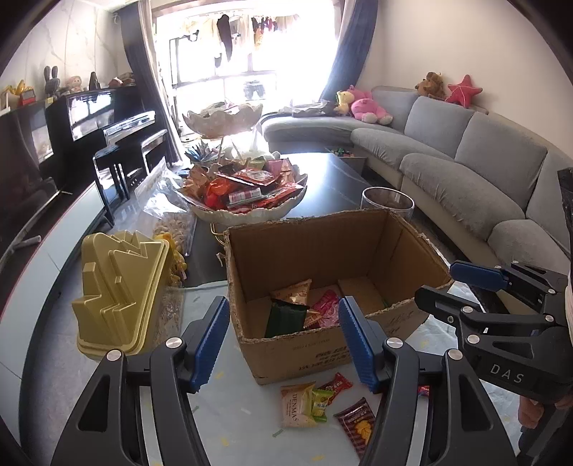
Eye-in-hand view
Question: Between the point at [250, 407] and the point at [271, 328], how far is it?
a) 7.7 cm b) 11.1 cm
Answer: b

Question: the point at [337, 283] vs the point at [271, 328], which is further away
a) the point at [337, 283] b) the point at [271, 328]
Answer: a

Question: distance the point at [149, 342] and the point at [241, 205]
a) 14.8 cm b) 29.6 cm
Answer: b

